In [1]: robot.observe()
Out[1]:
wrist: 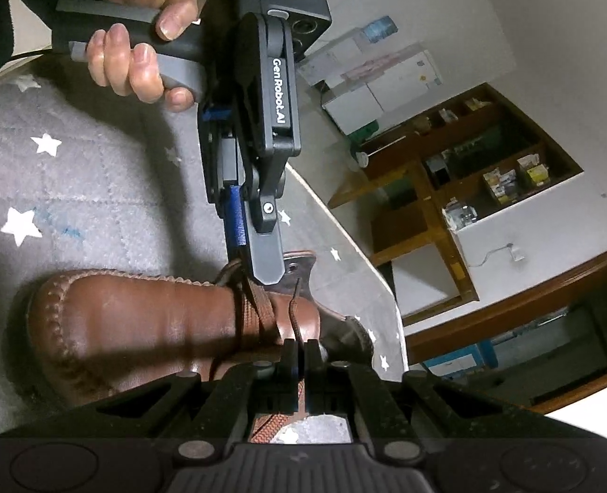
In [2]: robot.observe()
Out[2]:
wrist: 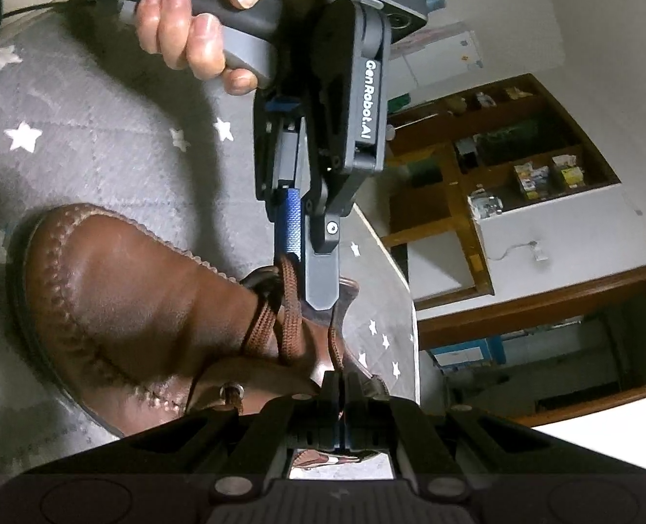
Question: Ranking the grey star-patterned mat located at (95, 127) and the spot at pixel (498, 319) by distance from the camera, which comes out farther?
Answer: spot at pixel (498, 319)

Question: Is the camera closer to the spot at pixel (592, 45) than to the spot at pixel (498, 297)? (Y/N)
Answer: N

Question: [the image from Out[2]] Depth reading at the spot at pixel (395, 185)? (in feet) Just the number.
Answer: 12.2

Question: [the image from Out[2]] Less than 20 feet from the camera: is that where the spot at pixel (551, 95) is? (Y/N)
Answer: Y

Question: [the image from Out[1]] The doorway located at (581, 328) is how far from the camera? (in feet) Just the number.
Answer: 10.0

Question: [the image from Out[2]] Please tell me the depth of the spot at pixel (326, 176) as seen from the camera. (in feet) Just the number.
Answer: 0.5

